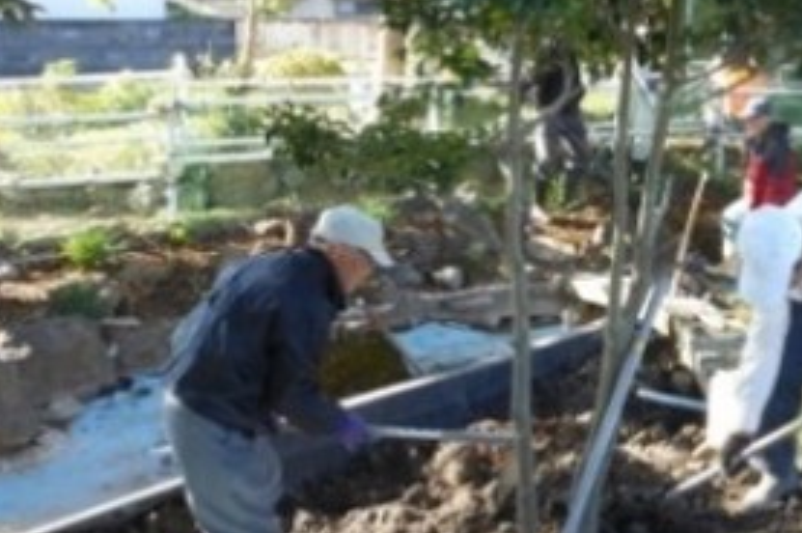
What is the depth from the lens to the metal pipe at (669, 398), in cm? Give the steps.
Edge pixels: (634, 393), (705, 408)
Real size parallel to the image plane ≈ 33.6 cm
Size in the image = √((705 − 634)² + (408 − 393)²) = 73 px
Focal length ≈ 1700 px
Depth = focal length × real size / size in the image = 1700 × 33.6 / 73 = 782.5 cm
